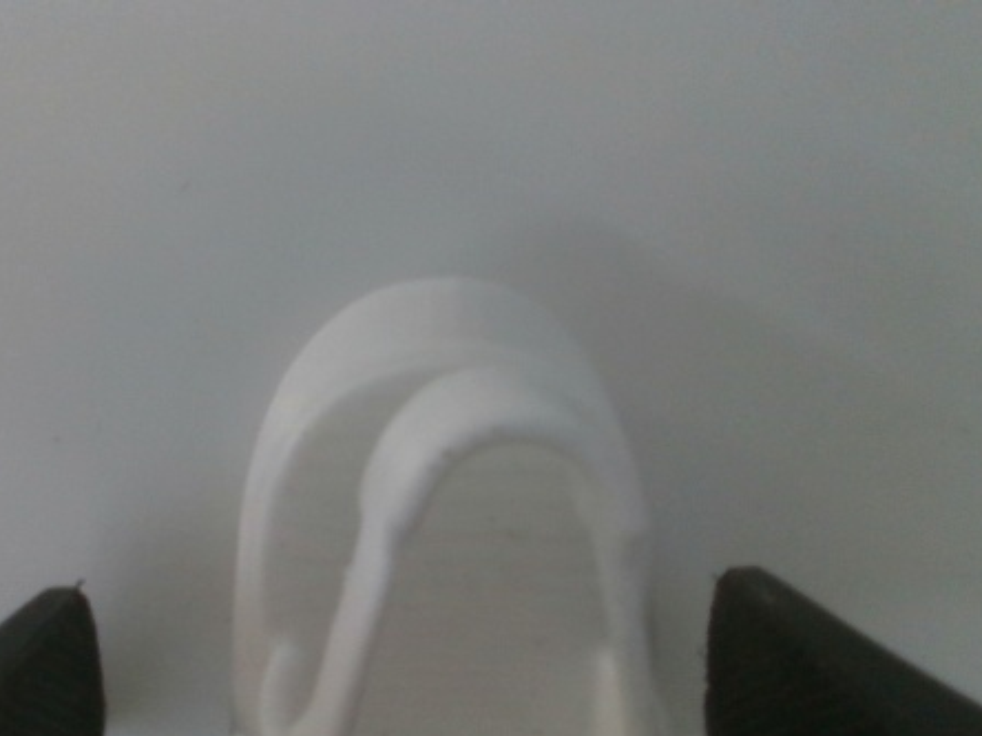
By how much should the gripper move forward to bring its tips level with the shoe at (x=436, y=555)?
About 0.7 inches, forward only.
